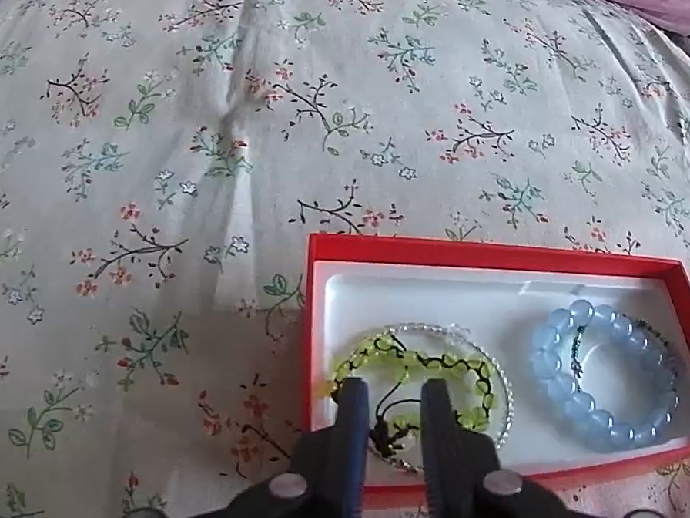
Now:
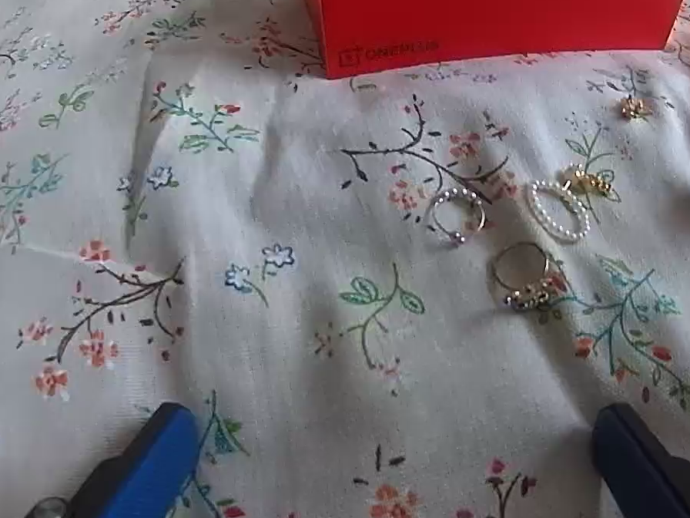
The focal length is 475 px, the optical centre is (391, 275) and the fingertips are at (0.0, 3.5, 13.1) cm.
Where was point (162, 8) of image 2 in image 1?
[146, 283]
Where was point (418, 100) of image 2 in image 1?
out of view
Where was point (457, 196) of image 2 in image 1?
out of view
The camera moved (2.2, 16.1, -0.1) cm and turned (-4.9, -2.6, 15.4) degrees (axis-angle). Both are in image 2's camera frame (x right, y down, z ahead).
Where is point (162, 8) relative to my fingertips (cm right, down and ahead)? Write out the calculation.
Same point in image 1: (146, 283)
Lens distortion: too large to triangulate
Depth ~ 20.7 cm
Right of the camera ~ -12.4 cm
Down from the camera ~ -14.5 cm
From the fingertips = (right, down, depth) - fingertips = (-12.4, -14.5, 20.7) - (0.0, 3.5, 13.1) = (-12.4, -18.0, 7.6) cm
If I closed now, would that point be between the fingertips? no
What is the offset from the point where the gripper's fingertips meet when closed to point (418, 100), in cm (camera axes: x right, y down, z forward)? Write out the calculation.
Same point in image 1: out of view, so can't triangulate
Depth ~ 16.2 cm
Right of the camera ~ 1.0 cm
Down from the camera ~ -6.3 cm
From the fingertips = (right, down, depth) - fingertips = (1.0, -6.3, 16.2) - (0.0, 3.5, 13.1) = (1.0, -9.8, 3.1) cm
If I closed now, would that point be between the fingertips? no
